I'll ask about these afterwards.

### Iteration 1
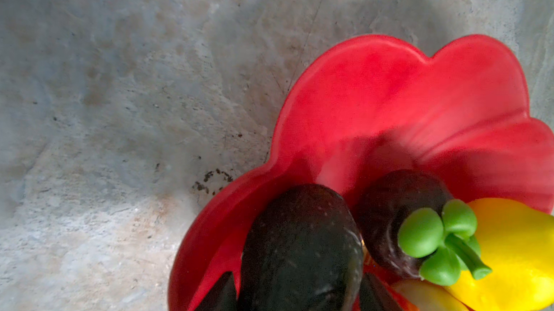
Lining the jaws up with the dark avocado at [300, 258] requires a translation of 0 cm right and 1 cm up.
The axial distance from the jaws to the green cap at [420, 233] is 3 cm.

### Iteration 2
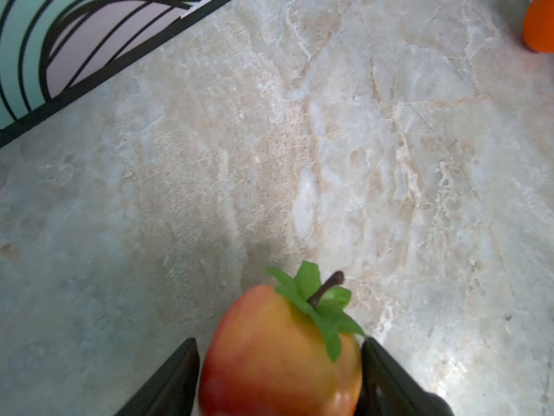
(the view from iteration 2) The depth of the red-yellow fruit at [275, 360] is 7 cm.
